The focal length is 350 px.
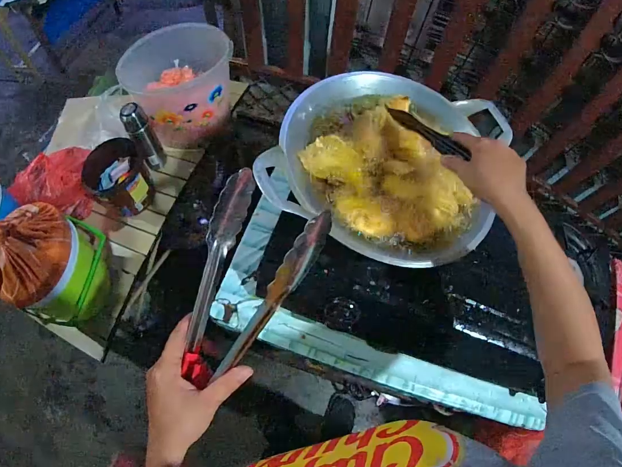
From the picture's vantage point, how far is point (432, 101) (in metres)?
0.540

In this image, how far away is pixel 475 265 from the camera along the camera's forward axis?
515 millimetres

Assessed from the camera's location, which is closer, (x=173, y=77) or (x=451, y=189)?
(x=451, y=189)

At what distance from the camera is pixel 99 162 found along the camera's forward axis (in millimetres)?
816

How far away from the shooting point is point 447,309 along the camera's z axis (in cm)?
51.1

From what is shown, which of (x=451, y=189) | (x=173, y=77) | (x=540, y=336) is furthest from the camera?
(x=173, y=77)

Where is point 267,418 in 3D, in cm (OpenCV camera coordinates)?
(-14.8, 64.9, 111.1)

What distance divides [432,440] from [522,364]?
382 millimetres

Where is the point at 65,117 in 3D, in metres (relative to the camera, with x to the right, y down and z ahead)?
(-0.818, -0.427, 0.938)

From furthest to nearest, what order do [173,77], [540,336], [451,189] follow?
[173,77]
[451,189]
[540,336]

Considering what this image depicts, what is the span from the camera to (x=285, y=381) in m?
1.174

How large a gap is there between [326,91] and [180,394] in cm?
46.1

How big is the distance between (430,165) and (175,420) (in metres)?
0.472

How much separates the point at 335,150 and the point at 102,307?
2.203 ft

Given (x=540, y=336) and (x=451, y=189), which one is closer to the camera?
(x=540, y=336)

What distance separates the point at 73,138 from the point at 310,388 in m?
1.205

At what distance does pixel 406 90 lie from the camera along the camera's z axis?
542mm

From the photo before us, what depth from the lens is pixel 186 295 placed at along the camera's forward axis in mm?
1236

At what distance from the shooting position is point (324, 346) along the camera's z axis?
572 mm

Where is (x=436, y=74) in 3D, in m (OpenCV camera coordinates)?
(0.474, -0.607, 1.171)

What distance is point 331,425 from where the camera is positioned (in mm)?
1123

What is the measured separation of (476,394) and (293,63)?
1223mm
